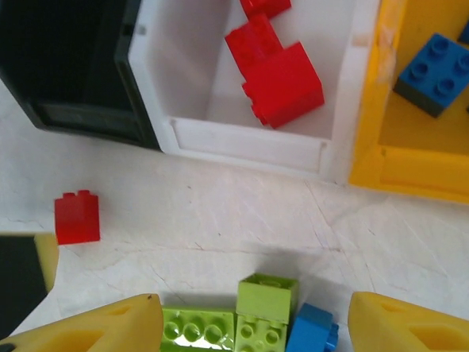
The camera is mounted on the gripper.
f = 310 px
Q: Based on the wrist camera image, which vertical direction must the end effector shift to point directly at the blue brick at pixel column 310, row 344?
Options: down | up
down
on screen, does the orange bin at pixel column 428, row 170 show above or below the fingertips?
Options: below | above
above
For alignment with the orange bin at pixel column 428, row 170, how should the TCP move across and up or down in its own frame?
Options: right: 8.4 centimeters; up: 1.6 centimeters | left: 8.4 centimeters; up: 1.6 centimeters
right: 8.4 centimeters; up: 1.6 centimeters
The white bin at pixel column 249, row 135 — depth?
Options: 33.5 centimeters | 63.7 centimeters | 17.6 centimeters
17.6 centimeters
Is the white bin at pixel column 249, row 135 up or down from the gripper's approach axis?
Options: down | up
up
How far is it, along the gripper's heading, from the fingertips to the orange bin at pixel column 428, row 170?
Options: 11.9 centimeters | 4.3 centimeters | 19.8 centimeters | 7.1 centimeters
7.1 centimeters
